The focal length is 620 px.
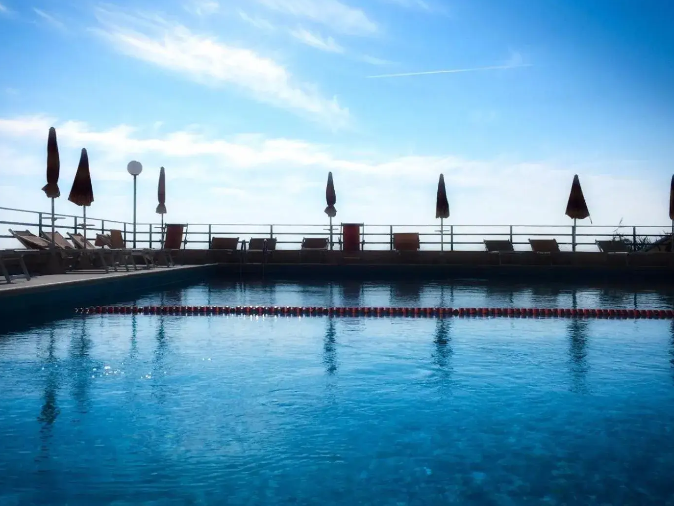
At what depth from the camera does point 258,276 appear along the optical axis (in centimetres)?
1886

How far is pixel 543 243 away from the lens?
64.4 feet

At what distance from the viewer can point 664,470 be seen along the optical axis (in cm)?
308

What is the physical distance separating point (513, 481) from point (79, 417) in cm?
257

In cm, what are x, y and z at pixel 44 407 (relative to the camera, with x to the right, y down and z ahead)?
(-190, 100, 400)

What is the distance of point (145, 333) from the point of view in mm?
7107

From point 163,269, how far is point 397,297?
20.0 feet

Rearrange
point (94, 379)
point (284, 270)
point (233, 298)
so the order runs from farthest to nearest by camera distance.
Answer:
point (284, 270), point (233, 298), point (94, 379)

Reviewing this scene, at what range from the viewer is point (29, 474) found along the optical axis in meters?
2.92

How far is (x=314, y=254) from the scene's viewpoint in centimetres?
1979

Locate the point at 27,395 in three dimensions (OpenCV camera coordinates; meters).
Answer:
(-2.15, 0.99, 4.26)

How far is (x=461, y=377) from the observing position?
498 centimetres

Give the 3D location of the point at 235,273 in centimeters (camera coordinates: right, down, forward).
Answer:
(-321, 64, 1939)

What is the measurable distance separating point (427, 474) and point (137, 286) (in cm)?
1085

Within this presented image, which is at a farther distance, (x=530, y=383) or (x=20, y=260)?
(x=20, y=260)

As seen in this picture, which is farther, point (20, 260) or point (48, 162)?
point (48, 162)

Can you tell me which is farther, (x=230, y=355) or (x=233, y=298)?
(x=233, y=298)

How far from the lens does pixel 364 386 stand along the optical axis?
4663 mm

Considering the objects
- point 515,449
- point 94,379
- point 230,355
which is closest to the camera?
point 515,449

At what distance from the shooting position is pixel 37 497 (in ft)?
8.80

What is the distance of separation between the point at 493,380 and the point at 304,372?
1.51 meters

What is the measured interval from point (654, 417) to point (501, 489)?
1.68 meters

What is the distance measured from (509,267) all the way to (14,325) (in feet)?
46.5
